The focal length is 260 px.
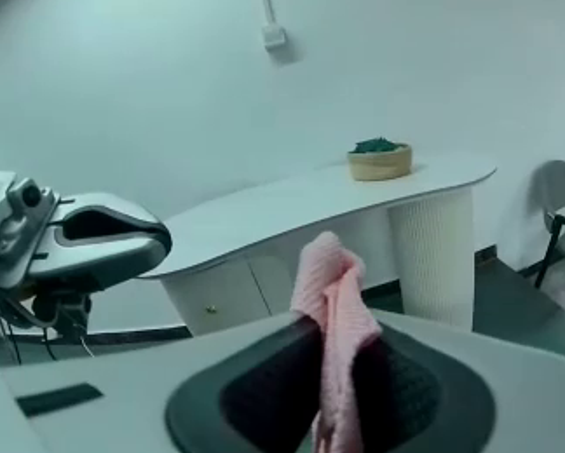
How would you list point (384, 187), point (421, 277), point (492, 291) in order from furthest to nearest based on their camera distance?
point (492, 291) → point (421, 277) → point (384, 187)

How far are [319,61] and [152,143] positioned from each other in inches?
31.83

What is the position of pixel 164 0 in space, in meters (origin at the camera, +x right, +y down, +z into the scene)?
(-0.554, -0.920, 0.850)

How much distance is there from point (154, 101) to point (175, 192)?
1.342ft

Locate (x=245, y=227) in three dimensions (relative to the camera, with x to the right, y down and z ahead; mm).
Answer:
(-102, 3, 725)

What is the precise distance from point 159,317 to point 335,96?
1.508m

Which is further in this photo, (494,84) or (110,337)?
(110,337)

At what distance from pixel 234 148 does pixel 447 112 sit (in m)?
0.970

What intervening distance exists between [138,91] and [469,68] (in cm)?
150.6

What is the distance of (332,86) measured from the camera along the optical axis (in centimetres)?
95.5

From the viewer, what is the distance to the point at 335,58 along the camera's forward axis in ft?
2.975

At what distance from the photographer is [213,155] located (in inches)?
43.57

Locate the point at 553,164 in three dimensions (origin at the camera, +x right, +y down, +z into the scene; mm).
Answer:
(1450, -274, 931)

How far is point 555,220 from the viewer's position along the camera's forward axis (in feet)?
2.711

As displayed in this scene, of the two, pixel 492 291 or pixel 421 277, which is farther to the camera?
pixel 492 291

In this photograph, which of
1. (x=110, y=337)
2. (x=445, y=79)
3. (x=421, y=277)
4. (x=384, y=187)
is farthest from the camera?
(x=110, y=337)

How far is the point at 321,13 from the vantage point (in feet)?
2.737

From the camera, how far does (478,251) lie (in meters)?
1.222

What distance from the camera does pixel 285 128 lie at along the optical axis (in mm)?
1039

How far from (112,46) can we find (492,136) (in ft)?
6.090

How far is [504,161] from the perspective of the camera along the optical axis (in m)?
1.012

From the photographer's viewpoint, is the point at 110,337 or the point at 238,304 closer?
the point at 238,304

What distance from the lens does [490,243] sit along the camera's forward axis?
120.4 centimetres
